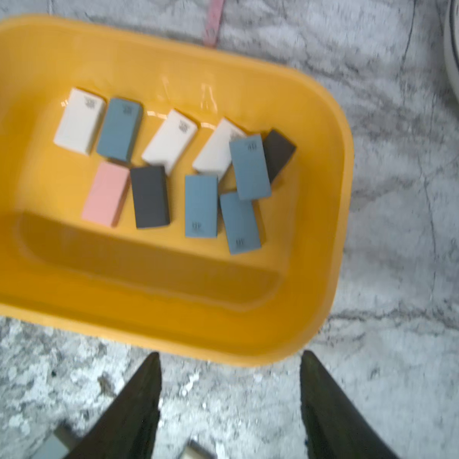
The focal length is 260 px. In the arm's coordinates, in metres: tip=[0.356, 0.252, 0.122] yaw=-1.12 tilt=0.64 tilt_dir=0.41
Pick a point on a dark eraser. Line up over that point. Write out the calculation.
Dark eraser: pixel (148, 177)
Going straight down, the gripper lands at: (230, 331)
Error right in the picture: about -0.063 m
Error up in the picture: about 0.098 m
Picture right, in the arm's axes = (cos(yaw), sin(yaw)) = (cos(-1.12), sin(-1.12)) = (0.436, -0.900)
Picture up, in the arm's axes = (-sin(yaw), cos(yaw)) = (0.900, 0.436)
Move = error right * picture right + error up * picture up = -0.063 * (0.436, -0.900) + 0.098 * (0.900, 0.436) = (0.061, 0.099) m
New position = tip + move = (0.356, 0.252) + (0.061, 0.099) = (0.417, 0.351) m
Distance to move = sqrt(0.061^2 + 0.099^2) = 0.116 m
Lined up already (within 0.02 m)? 0.116 >= 0.02, so no
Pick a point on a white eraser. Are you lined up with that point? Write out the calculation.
White eraser: pixel (84, 109)
Going straight down, the gripper lands at: (230, 331)
Error right in the picture: about -0.118 m
Error up in the picture: about 0.151 m
Picture right, in the arm's axes = (cos(yaw), sin(yaw)) = (cos(-1.12), sin(-1.12)) = (0.436, -0.900)
Picture up, in the arm's axes = (-sin(yaw), cos(yaw)) = (0.900, 0.436)
Move = error right * picture right + error up * picture up = -0.118 * (0.436, -0.900) + 0.151 * (0.900, 0.436) = (0.084, 0.172) m
New position = tip + move = (0.356, 0.252) + (0.084, 0.172) = (0.440, 0.424) m
Distance to move = sqrt(0.084^2 + 0.172^2) = 0.191 m
Lined up (within 0.02 m)? 0.191 >= 0.02, so no
